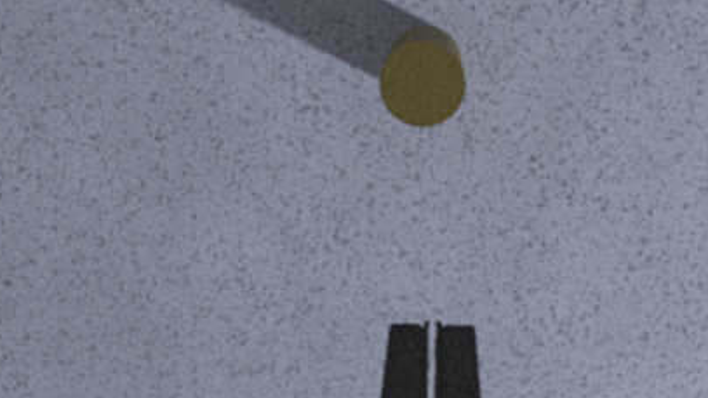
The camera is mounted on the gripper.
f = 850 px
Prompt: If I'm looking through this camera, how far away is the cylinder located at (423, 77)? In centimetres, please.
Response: 27.7

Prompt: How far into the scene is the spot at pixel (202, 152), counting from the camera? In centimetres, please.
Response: 34.9

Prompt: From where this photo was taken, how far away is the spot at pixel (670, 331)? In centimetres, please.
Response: 35.2

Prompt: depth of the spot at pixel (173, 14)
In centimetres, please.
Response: 33.4

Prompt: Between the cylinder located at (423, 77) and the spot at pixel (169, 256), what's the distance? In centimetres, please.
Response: 14.6

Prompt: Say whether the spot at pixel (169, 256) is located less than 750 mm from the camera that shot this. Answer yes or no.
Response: yes

